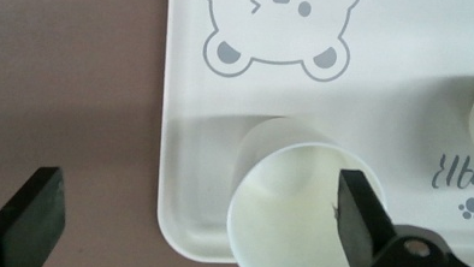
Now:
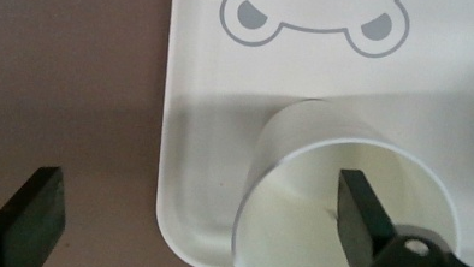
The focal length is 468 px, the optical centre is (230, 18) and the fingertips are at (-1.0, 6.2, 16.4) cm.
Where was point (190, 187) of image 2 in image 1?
[184, 193]
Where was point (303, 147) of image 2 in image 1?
[272, 153]
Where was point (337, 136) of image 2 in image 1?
[297, 142]
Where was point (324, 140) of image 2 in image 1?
[288, 147]
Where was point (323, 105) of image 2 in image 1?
[287, 121]
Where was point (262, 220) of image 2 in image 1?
[245, 215]
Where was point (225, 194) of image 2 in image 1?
[212, 197]
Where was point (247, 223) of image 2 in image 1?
[234, 217]
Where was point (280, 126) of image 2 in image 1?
[254, 140]
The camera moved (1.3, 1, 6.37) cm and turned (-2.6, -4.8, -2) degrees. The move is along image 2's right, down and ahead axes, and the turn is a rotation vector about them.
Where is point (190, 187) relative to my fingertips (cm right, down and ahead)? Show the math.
Match in image 1: (184, 193)
Lens distortion: small
With the camera's turn undone = (184, 193) rotated by (2.6, 4.8, 2) degrees = (218, 167)
Disparity in x = 218 - 190 = 28 px
Pixels from centre = 218 - 230 = -12 px
Depth = (focal length * move right - pixels from centre * move ahead) / disparity = (468 * 1.3 - (-12) * 6.37) / 28 = (608.4 - (-76.44)) / 28 = 684.84 / 28 = 24.5 cm
Right of the camera = (x - centre x) * depth / focal length = (190 - 230) * 24.5 / 468 = -2.1 cm
Down from the camera = (y - centre y) * depth / focal length = (187 - 18) * 24.5 / 468 = 8.8 cm
From the fingertips = (right, down, depth) - fingertips = (-2.1, 8.8, 24.5) - (-1.0, 6.2, 16.4) = (-1.1, 2.6, 8.1) cm
If I closed now, would that point be between the fingertips? no
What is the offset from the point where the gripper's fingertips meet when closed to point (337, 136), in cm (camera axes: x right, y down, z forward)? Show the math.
Match in image 1: (297, 142)
Lens distortion: small
With the camera's turn undone = (297, 142) rotated by (2.6, 4.8, 2) degrees = (333, 124)
Disparity in y = 124 - 136 = -12 px
Pixels from centre = 124 - 18 = 106 px
Depth = (focal length * move down - pixels from centre * move ahead) / disparity = (468 * 1 - 106 * 6.37) / (-12) = (468 - 675.22) / (-12) = -207.22 / (-12) = 17.3 cm
Right of the camera = (x - centre x) * depth / focal length = (337 - 230) * 17.3 / 468 = 4.0 cm
Down from the camera = (y - centre y) * depth / focal length = (136 - 18) * 17.3 / 468 = 4.4 cm
From the fingertips = (right, down, depth) - fingertips = (4.0, 4.4, 17.3) - (-1.0, 6.2, 16.4) = (5.0, -1.8, 0.9) cm
If I closed now, would that point be between the fingertips? no
